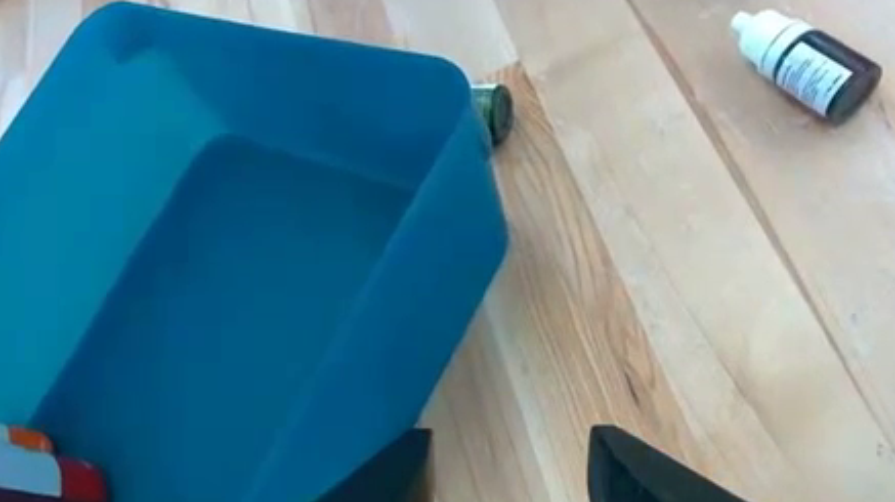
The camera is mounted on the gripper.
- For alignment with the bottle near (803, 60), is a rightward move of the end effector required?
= yes
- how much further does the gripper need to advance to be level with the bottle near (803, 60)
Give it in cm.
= 11.3
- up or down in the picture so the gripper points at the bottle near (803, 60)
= up
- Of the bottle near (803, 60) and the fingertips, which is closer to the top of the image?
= the bottle near (803, 60)
